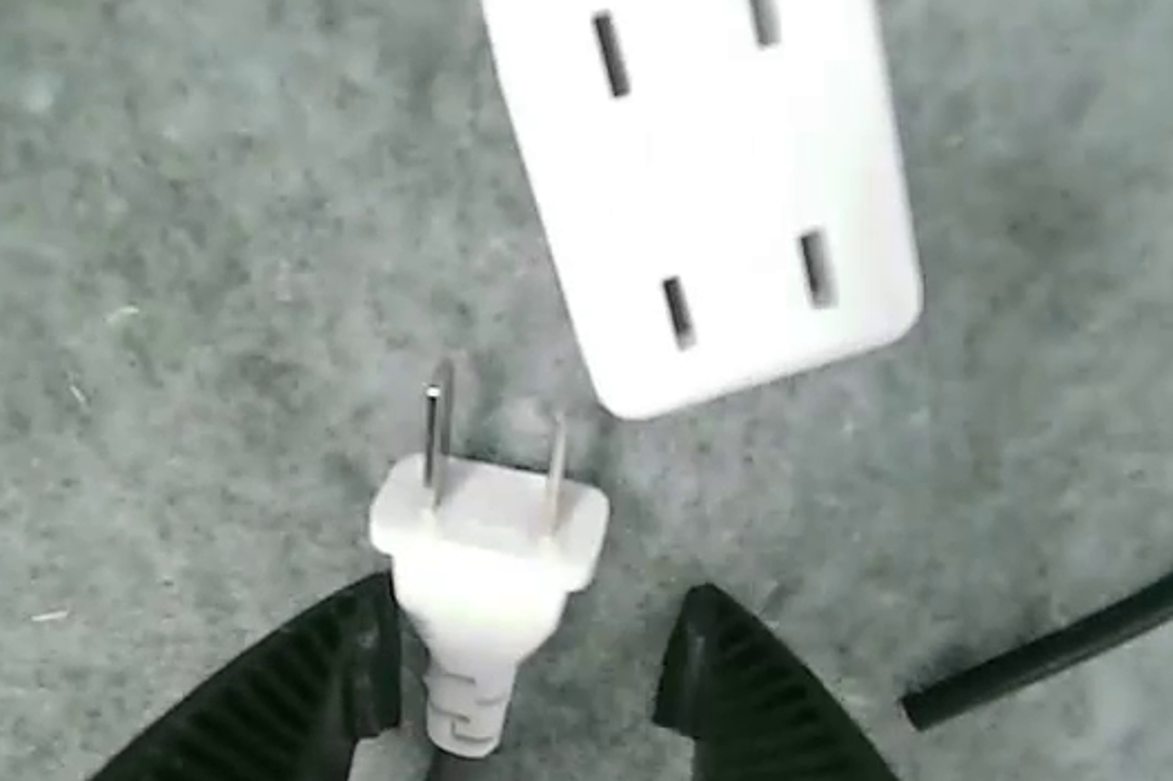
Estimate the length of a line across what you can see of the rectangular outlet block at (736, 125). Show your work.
Physical size ≈ 3.0 cm
Opposite edges: (529, 174), (889, 90)
Size in the image = √((889 - 529)² + (174 - 90)²) = 370 px
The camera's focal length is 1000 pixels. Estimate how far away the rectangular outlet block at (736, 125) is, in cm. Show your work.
Depth = focal length × physical size / size in the image = 1000 × 3.0 / 370 = 8.1 cm
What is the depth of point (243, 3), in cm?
9.5
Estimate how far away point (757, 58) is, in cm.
8.0
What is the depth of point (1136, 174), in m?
0.103
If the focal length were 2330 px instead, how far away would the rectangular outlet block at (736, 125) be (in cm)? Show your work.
Depth = focal length × physical size / size in the image = 2330 × 3.0 / 370 = 18.9 cm
